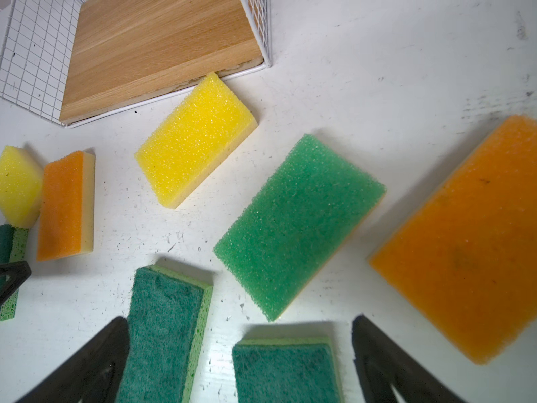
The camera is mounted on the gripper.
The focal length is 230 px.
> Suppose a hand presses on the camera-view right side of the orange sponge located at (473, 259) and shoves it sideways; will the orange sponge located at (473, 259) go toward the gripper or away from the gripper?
Toward the gripper.
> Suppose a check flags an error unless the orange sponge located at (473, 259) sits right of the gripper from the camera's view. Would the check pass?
Yes.
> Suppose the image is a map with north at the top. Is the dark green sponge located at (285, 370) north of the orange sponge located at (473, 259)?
No.
